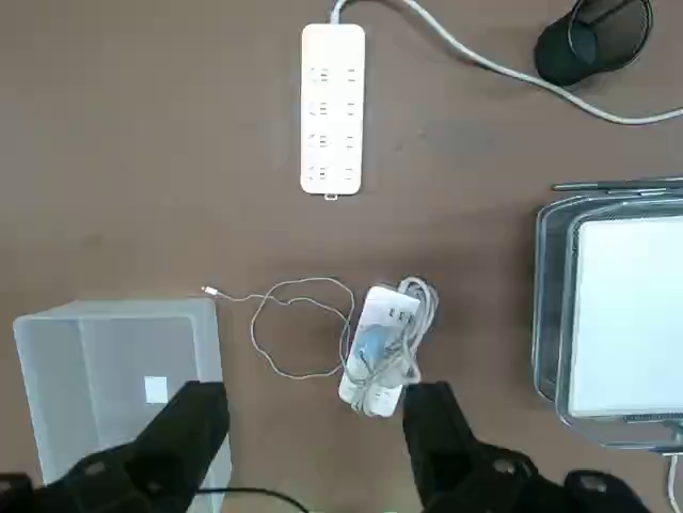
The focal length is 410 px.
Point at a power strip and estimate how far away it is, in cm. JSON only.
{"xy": [333, 110], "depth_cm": 53.3}
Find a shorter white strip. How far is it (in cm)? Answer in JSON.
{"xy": [383, 346], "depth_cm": 57.0}
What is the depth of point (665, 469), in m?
0.650
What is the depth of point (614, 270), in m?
0.421
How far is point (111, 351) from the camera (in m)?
0.636
